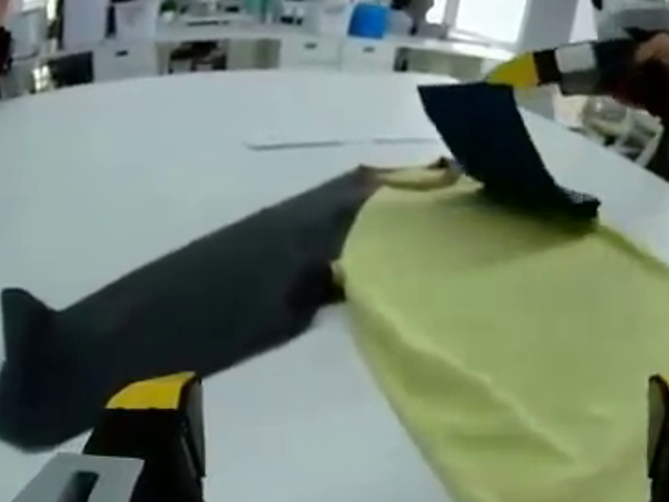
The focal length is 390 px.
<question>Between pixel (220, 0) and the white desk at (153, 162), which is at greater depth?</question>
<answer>pixel (220, 0)</answer>
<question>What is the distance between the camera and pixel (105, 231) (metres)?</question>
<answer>0.32</answer>
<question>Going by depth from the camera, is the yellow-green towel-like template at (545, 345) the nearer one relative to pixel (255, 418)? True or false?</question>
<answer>false</answer>
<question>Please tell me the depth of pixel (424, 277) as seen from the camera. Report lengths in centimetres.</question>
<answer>29</answer>
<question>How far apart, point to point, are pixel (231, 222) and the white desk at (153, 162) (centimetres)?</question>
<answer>19</answer>
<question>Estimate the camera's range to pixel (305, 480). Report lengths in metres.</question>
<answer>0.16</answer>
